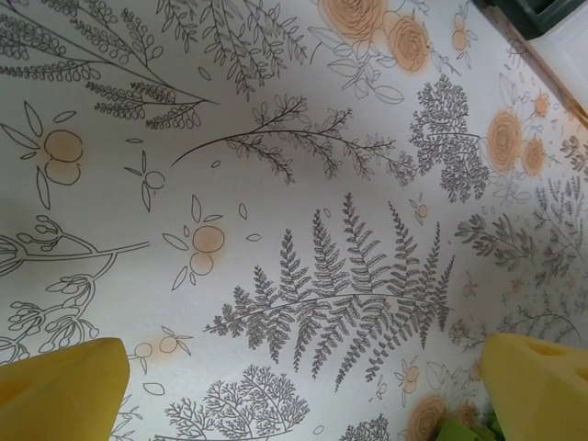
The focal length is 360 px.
What's the distance from my viewpoint to the flower-printed table near <277, 139>?
A. 6.0 inches
B. 9.1 inches
A
For the log: distance between the spot at pixel <567, 186> and the flower-printed table near <277, 139>?
A. 10.9 inches
B. 5.0 inches
C. 1.1 inches
D. 2.3 inches
A
Give the 3D distance separating the spot at pixel <131, 401> and the spot at pixel <77, 249>.
A. 3.9 inches
B. 2.4 inches
B
Is the gap between the camera and the spot at pixel <77, 249> smaller than 3 inches?
A. Yes
B. No
B
Of the spot at pixel <292, 319> and the spot at pixel <444, 342>, which sits deeper in the scene?
A. the spot at pixel <292, 319>
B. the spot at pixel <444, 342>
B
what is distance of the spot at pixel <131, 401> to the camera
A. 8.3 inches
B. 5.2 inches
B
Depth-wise, which is further back, the spot at pixel <403, 246> or the spot at pixel <524, 356>?
A. the spot at pixel <403, 246>
B. the spot at pixel <524, 356>
A
Distance of the spot at pixel <444, 342> relative to the spot at pixel <403, 246>?
A. 4.8 inches
B. 7.4 inches
C. 3.1 inches
C
